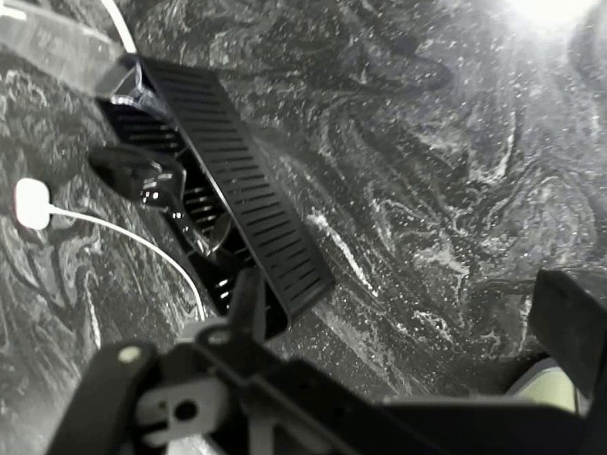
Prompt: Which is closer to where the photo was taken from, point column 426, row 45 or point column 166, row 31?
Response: Should be point column 426, row 45.

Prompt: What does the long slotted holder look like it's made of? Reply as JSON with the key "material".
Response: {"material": "plastic"}

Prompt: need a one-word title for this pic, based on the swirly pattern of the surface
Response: Marbled

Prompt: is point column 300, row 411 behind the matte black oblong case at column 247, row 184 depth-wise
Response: no

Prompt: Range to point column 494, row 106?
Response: Around 40.1cm.

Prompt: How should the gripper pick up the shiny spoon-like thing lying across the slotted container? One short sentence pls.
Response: Grip it gently but firmly, since its glossy surface could slip.

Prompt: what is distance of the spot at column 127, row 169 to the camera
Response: 36.0cm, roughly.

